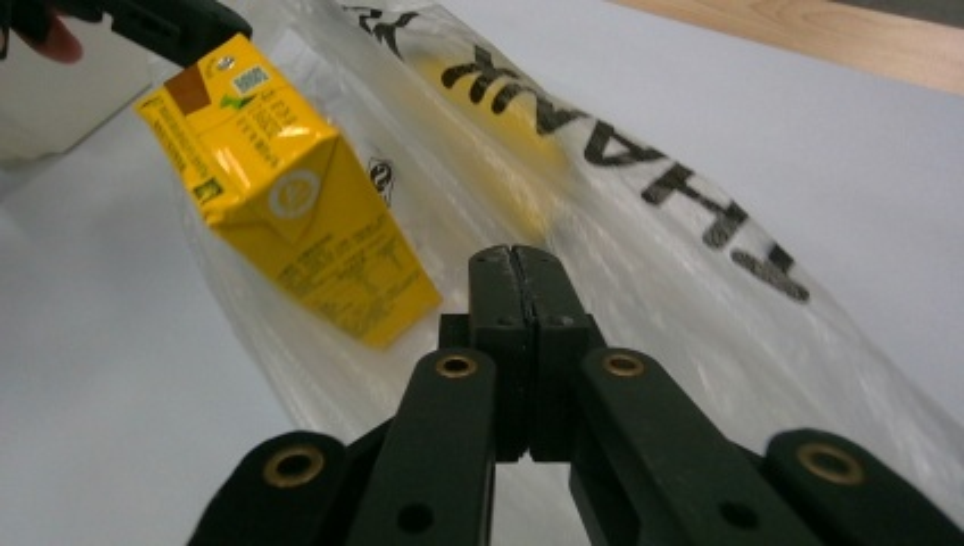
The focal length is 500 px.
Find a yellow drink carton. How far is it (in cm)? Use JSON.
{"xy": [283, 192], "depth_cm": 12.7}
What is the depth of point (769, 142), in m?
0.23
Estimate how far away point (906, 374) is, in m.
0.17
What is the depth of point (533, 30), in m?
0.30
